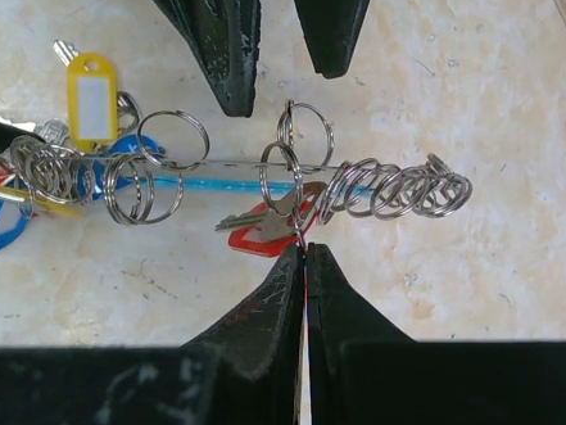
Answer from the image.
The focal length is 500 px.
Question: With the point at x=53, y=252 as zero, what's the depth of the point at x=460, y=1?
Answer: Estimated 3.5 inches.

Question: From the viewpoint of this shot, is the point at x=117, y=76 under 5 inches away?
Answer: No

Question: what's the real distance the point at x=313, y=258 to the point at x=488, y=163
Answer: Somewhere around 11.1 inches.

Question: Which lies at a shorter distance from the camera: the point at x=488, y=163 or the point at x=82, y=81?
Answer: The point at x=82, y=81 is nearer the lens.

